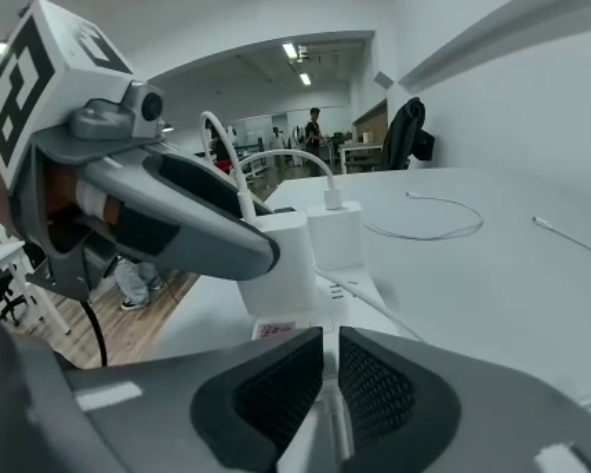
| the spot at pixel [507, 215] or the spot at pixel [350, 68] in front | spot at pixel [507, 215] |
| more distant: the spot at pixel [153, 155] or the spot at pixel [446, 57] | spot at pixel [446, 57] |
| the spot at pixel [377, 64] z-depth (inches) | 71 |
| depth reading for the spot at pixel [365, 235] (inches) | 11 |
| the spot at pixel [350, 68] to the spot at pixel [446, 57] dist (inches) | 157 |
